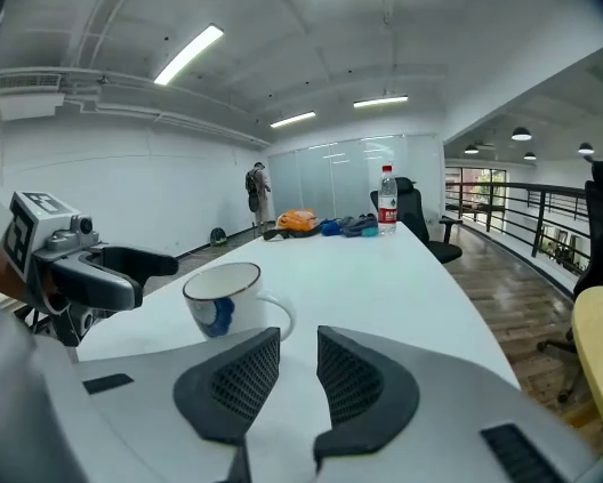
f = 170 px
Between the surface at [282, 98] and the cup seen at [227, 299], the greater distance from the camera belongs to the surface at [282, 98].
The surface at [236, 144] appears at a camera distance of 4.63 m.
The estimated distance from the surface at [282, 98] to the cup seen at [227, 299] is 5.64 m.
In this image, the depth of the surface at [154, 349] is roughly 0.18 m.
